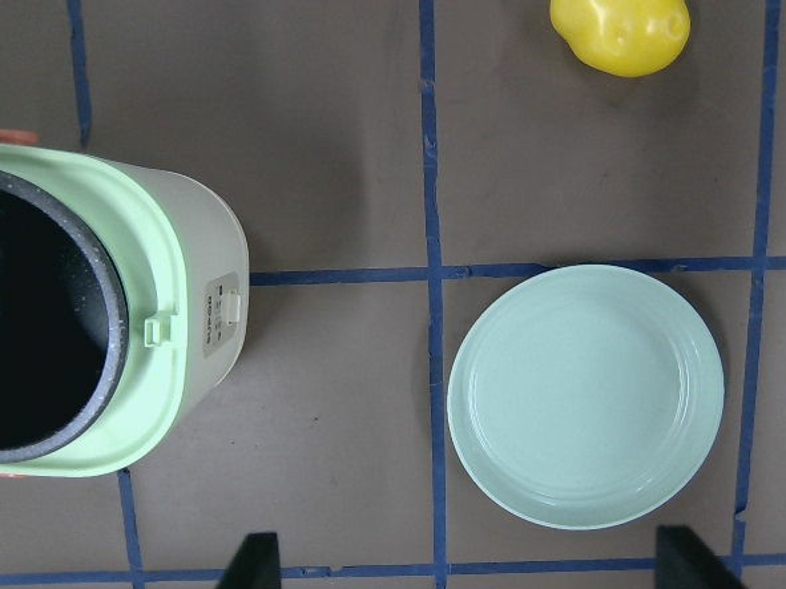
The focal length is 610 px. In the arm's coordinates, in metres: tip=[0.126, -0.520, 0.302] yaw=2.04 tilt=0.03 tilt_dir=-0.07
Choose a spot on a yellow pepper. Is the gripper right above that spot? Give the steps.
Yellow pepper: pixel (629, 39)
Spot straight below the gripper: (441, 347)
Error right in the picture ≈ 0.119 m
Error up in the picture ≈ 0.202 m
Picture right, in the arm's axes = (cos(yaw), sin(yaw)) = (cos(2.04), sin(2.04)) = (-0.452, 0.892)
Picture up, in the arm's axes = (-sin(yaw), cos(yaw)) = (-0.892, -0.452)
Move = error right × picture right + error up × picture up = 0.119 × (-0.452, 0.892) + 0.202 × (-0.892, -0.452) = (-0.234, 0.015) m
New position = tip + move = (0.126, -0.520) + (-0.234, 0.015) = (-0.108, -0.505) m
Length of the move = √((-0.234)² + 0.015²) = 0.234 m
Lined up (within 0.02 m)? 0.234 ≥ 0.02, so no
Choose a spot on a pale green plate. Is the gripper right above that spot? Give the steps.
Pale green plate: pixel (584, 392)
Spot straight below the gripper: (441, 347)
Error right in the picture ≈ 0.107 m
Error up in the picture ≈ -0.036 m
Picture right, in the arm's axes = (cos(yaw), sin(yaw)) = (cos(2.04), sin(2.04)) = (-0.452, 0.892)
Picture up, in the arm's axes = (-sin(yaw), cos(yaw)) = (-0.892, -0.452)
Move = error right × picture right + error up × picture up = 0.107 × (-0.452, 0.892) + (-0.036) × (-0.892, -0.452) = (-0.016, 0.112) m
New position = tip + move = (0.126, -0.520) + (-0.016, 0.112) = (0.110, -0.408) m
Length of the move = √((-0.016)² + 0.112²) = 0.113 m
Lined up (within 0.02 m)? 0.113 ≥ 0.02, so no
